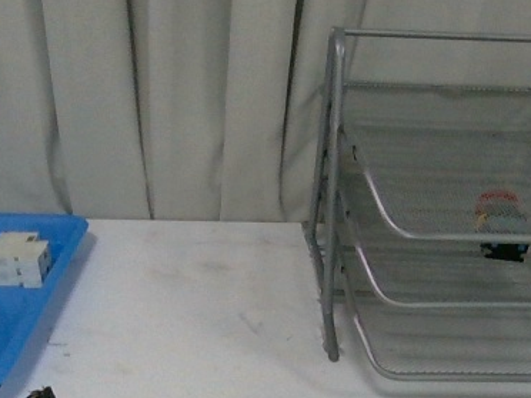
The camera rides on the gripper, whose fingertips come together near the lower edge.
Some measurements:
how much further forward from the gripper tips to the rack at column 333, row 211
Approx. 15.5 in
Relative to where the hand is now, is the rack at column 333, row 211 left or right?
Right
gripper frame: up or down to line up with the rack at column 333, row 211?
Down
